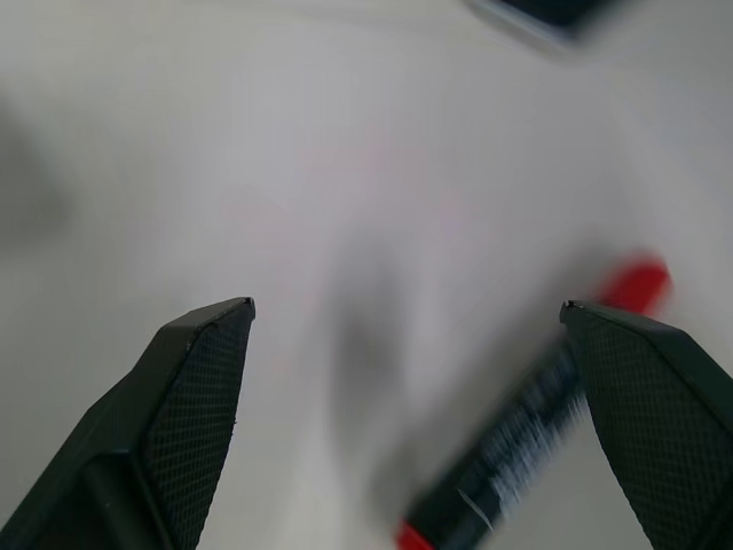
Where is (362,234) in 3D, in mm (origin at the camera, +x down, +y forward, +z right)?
(-15, 170, 1)

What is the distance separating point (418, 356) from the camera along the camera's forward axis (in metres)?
0.150

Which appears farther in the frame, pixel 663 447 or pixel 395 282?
pixel 395 282

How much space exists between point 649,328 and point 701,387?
1.4 cm

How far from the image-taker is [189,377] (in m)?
0.067

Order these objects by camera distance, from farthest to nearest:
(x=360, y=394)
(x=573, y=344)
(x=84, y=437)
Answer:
(x=360, y=394) → (x=573, y=344) → (x=84, y=437)

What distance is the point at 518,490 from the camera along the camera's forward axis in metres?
0.127

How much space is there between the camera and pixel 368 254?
16.6 cm

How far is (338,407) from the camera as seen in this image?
0.461 ft

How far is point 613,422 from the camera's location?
8.0 cm

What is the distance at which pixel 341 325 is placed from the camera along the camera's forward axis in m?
0.153

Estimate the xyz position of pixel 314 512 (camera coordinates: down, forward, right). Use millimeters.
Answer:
(67, 126, -13)

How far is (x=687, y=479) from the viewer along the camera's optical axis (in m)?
0.062

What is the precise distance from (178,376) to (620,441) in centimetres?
7.4

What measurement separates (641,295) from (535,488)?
0.244 ft

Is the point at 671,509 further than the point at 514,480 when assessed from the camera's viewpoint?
No

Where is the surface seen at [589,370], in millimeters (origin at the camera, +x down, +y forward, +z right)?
(19, 89, 45)

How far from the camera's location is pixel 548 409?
0.136m

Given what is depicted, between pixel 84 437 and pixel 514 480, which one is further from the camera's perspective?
pixel 514 480

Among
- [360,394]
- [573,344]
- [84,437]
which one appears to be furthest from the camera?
[360,394]

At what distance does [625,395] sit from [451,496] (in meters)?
0.068
